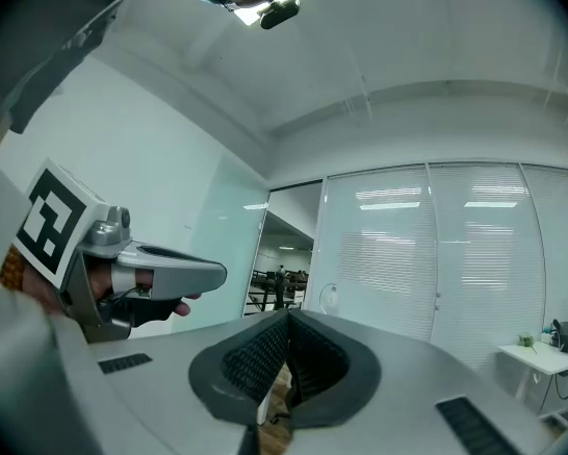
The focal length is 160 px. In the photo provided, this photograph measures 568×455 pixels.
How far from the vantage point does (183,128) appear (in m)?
1.36

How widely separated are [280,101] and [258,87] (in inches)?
14.27

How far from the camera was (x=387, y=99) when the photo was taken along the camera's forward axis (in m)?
1.48

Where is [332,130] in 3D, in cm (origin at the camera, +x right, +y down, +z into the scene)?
(66.9, -135.9, 195.2)

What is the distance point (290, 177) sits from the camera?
7.014 feet

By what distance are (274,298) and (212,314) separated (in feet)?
4.75

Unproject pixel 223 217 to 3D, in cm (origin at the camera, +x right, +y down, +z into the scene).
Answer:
(-70.9, -12.2, 176.9)

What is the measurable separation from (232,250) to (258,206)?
2.327ft

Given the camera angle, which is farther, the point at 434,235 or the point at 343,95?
the point at 343,95

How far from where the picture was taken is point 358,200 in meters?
1.46

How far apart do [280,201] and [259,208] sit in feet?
1.34

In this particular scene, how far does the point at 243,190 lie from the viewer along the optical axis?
1985 mm

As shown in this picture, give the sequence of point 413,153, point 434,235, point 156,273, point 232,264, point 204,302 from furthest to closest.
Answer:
point 232,264, point 204,302, point 413,153, point 434,235, point 156,273

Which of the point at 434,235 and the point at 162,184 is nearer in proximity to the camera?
the point at 434,235

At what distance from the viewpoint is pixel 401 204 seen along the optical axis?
1178mm

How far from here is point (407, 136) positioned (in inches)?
49.91

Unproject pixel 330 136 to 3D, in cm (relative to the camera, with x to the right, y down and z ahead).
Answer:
(62.7, -124.3, 193.8)

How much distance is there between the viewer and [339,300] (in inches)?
49.57

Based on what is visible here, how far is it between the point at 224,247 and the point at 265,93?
216.3cm

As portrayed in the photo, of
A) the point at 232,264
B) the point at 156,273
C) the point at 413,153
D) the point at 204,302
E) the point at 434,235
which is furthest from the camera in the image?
the point at 232,264

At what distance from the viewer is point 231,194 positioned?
6.063ft

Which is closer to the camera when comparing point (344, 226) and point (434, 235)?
point (434, 235)

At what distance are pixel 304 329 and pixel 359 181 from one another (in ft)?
5.60
